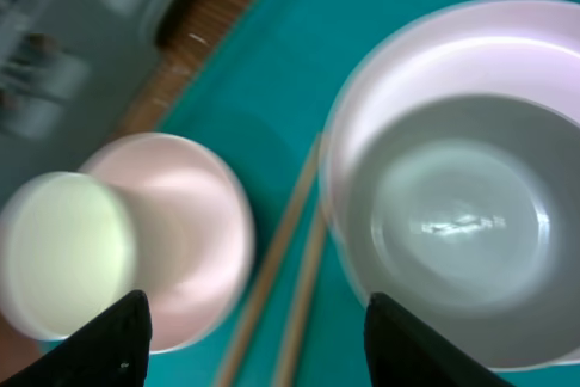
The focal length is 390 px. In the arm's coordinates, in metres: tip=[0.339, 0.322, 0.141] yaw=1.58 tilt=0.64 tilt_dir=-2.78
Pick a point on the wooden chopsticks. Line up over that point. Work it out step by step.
Wooden chopsticks: at (303, 278)
Spot straight below the gripper: (315, 267)
Gap right in the picture ~ -0.007 m
Gap up in the picture ~ -0.007 m
Picture right, in the arm's axes = (cos(yaw), sin(yaw)) = (cos(1.58), sin(1.58)) = (-0.009, 1.000)
Picture up, in the arm's axes = (-sin(yaw), cos(yaw)) = (-1.000, -0.009)
Move = gap right * picture right + gap up * picture up = -0.007 * (-0.009, 1.000) + (-0.007) * (-1.000, -0.009) = (0.007, -0.007) m
New position = tip + move = (0.339, 0.322) + (0.007, -0.007) = (0.346, 0.315) m
Length of the move = sqrt(0.007**2 + (-0.007)**2) = 0.010 m
Already lined up (within 0.02 m)? 0.010 < 0.02, so yes
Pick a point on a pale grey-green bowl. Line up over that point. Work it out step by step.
Pale grey-green bowl: at (486, 220)
Spot straight below the gripper: (315, 267)
Gap right in the picture ~ 0.094 m
Gap up in the picture ~ 0.027 m
Picture right, in the arm's axes = (cos(yaw), sin(yaw)) = (cos(1.58), sin(1.58)) = (-0.009, 1.000)
Picture up, in the arm's axes = (-sin(yaw), cos(yaw)) = (-1.000, -0.009)
Move = gap right * picture right + gap up * picture up = 0.094 * (-0.009, 1.000) + 0.027 * (-1.000, -0.009) = (-0.028, 0.094) m
New position = tip + move = (0.339, 0.322) + (-0.028, 0.094) = (0.311, 0.416) m
Length of the move = sqrt((-0.028)**2 + 0.094**2) = 0.098 m
Already lined up (within 0.02 m)? 0.098 >= 0.02, so no
